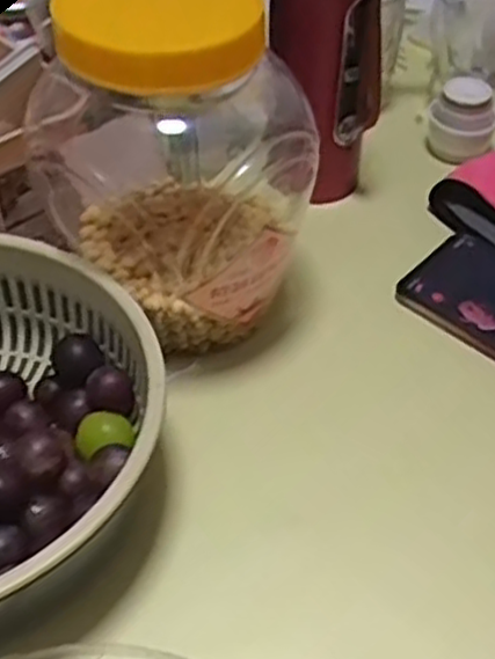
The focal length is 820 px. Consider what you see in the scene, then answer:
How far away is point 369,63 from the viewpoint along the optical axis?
537 millimetres

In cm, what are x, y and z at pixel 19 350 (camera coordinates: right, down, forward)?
(-13.1, 1.3, 48.9)

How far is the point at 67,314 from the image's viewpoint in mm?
466

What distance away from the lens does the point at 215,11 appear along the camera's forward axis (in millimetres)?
404

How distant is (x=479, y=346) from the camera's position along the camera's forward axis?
49.3 centimetres

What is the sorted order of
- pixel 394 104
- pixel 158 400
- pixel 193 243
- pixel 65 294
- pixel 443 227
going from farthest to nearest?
pixel 394 104 → pixel 443 227 → pixel 65 294 → pixel 193 243 → pixel 158 400

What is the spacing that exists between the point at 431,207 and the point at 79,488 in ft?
1.075

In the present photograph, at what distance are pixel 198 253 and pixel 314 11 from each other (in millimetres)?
198

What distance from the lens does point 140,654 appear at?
0.355 metres

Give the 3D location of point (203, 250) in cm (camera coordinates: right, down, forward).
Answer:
(-2.1, -3.9, 41.7)

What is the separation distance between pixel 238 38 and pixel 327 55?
0.484 ft

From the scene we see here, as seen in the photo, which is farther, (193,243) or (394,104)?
(394,104)

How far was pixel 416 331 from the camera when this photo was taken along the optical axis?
0.514 meters

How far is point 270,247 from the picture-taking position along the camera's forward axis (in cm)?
43.7

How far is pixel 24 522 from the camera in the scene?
0.390m

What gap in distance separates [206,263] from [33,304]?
113 mm

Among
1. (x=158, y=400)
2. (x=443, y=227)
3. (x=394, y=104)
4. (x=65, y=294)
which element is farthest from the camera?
(x=394, y=104)

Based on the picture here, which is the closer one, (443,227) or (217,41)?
(217,41)

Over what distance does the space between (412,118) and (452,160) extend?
67 mm

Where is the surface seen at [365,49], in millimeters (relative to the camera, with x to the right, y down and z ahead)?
(75, -176, 531)

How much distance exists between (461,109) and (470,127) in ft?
0.050

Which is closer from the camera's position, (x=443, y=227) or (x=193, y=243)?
(x=193, y=243)

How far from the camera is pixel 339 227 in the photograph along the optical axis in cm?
57.2
